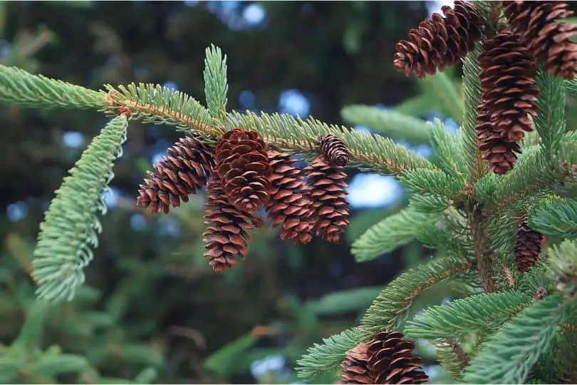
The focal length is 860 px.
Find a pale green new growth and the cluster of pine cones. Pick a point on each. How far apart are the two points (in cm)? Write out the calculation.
Pale green new growth: pixel (76, 217), depth ≈ 35.2 cm
Cluster of pine cones: pixel (252, 191), depth ≈ 40.7 cm
Difference in the image plane ≈ 7.0 cm
Depth difference = 40.7 − 35.2 = 5.5 cm
Distance = √(difference in the image plane² + depth difference²) = √(7.0² + 5.5²) = 8.9 cm
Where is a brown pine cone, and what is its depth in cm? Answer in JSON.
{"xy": [508, 85], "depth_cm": 39.2}
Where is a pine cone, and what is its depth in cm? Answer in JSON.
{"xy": [225, 228], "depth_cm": 41.1}
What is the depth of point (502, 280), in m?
0.446
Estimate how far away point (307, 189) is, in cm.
42.6
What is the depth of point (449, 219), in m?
0.485
